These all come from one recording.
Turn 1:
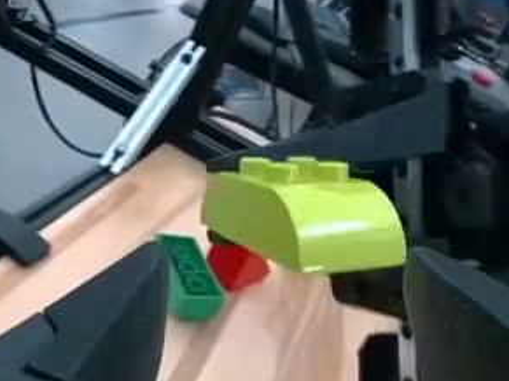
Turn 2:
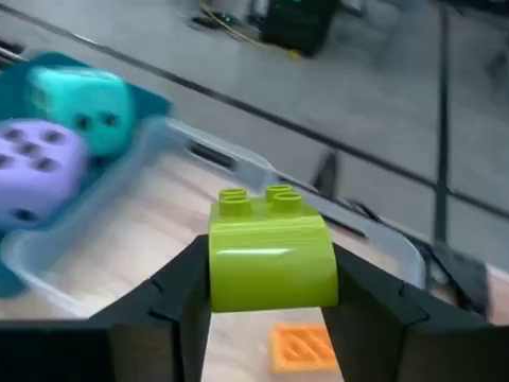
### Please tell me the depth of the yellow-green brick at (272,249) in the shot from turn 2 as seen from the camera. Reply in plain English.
Around 8.8 cm.

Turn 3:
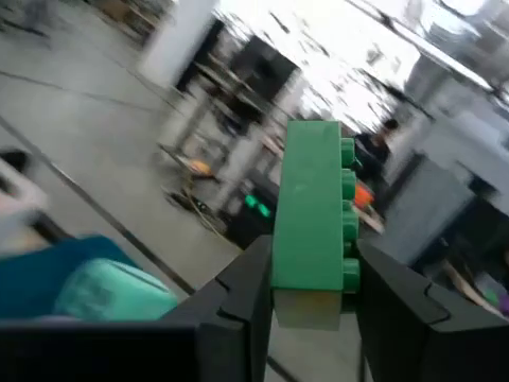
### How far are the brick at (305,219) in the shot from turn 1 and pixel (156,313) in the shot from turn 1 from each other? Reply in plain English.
Roughly 5.3 cm.

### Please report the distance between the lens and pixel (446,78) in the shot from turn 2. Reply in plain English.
It's 298.2 cm away.

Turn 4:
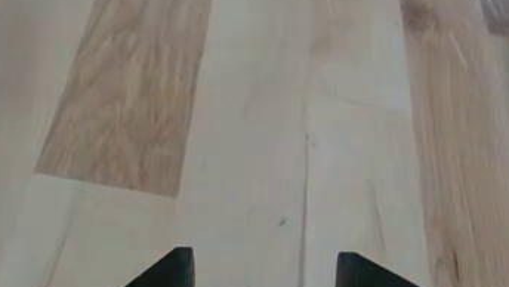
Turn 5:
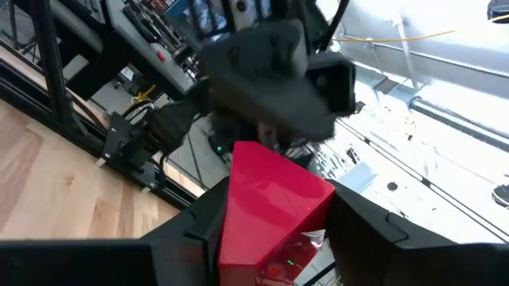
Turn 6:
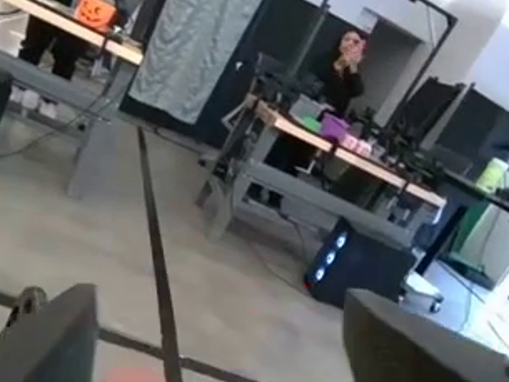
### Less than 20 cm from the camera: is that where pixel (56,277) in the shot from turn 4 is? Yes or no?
Yes.

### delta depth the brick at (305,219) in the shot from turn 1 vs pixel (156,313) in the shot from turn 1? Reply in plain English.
About 4.3 cm further away.

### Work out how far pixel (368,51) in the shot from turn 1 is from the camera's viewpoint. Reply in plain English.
Roughly 24.5 cm.

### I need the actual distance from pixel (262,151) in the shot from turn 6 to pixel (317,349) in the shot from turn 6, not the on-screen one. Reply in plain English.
Best guess: 116.9 cm.

